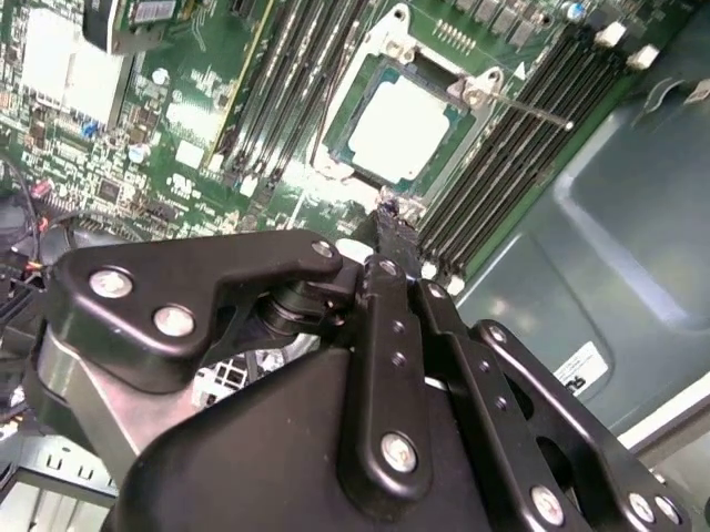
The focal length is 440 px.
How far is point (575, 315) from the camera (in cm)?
19.1
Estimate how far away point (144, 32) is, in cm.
17.7
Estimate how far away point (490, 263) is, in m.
0.271
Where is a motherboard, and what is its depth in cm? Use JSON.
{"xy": [277, 194], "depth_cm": 25.7}
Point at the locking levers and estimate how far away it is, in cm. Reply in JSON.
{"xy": [531, 108], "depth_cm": 22.6}
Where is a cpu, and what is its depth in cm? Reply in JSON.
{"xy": [402, 121], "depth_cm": 22.6}
